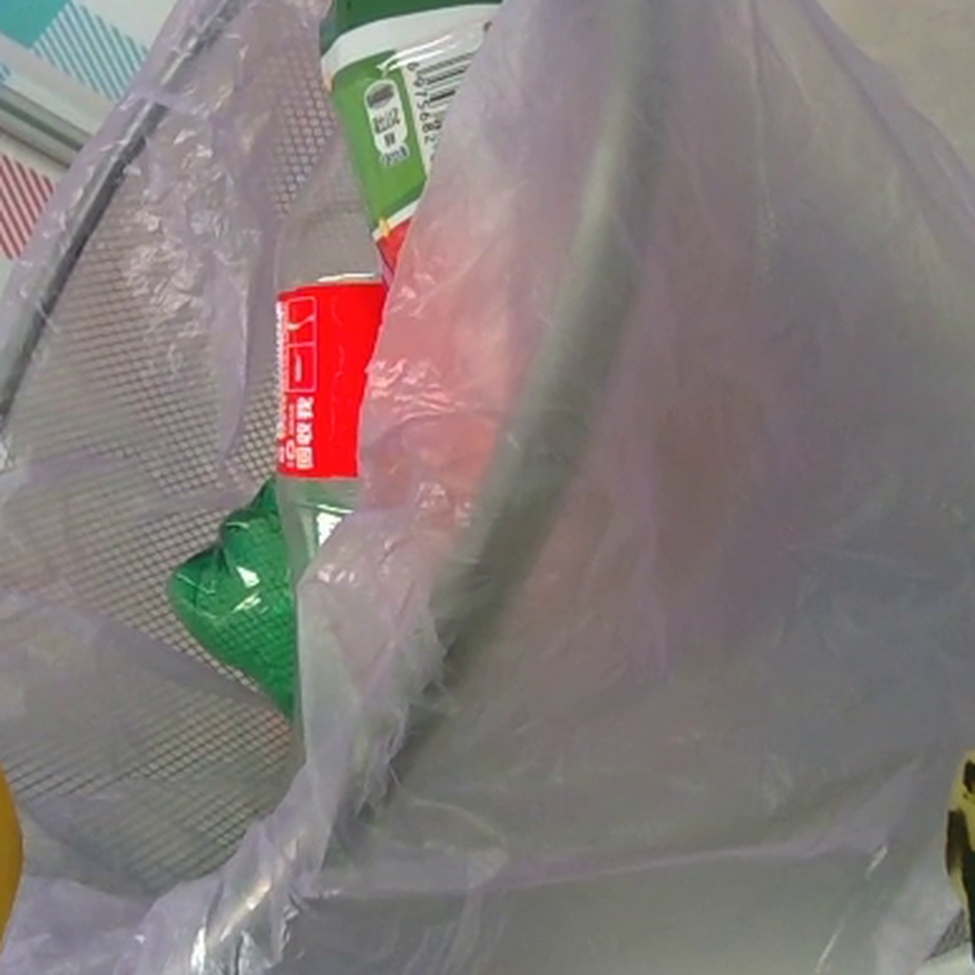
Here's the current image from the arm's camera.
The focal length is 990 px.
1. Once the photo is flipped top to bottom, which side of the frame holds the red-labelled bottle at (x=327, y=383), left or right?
left
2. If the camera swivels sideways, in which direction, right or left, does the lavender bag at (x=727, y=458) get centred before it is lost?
right
